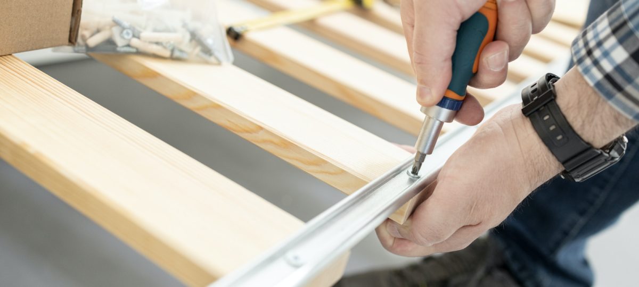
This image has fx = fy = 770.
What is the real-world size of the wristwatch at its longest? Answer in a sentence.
It comes to about 78 mm.
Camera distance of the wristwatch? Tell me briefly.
Depth: 521 mm.
